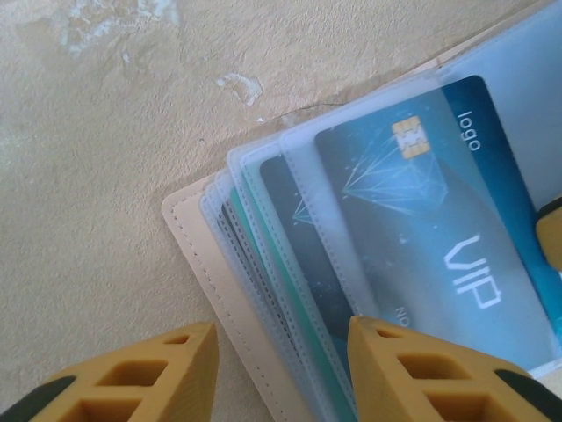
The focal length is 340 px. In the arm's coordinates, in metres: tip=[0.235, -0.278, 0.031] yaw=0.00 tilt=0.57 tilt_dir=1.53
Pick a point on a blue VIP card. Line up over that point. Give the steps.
Blue VIP card: at (430, 195)
Going straight down, the gripper lands at: (279, 327)
Gap right in the image ≈ 0.043 m
Gap up in the image ≈ 0.039 m
Image right, in the arm's axes = (cos(yaw), sin(yaw)) = (cos(0.00), sin(0.00)) = (1.000, 0.000)
Image up, in the arm's axes = (-sin(yaw), cos(yaw)) = (0.000, 1.000)
Move = gap right * image right + gap up * image up = 0.043 * (1.000, 0.000) + 0.039 * (0.000, 1.000) = (0.043, 0.039) m
New position = tip + move = (0.235, -0.278) + (0.043, 0.039) = (0.278, -0.239) m
Length of the move = sqrt(0.043^2 + 0.039^2) = 0.058 m
Lined up to begin with (within 0.02 m)? 0.058 >= 0.02, so no
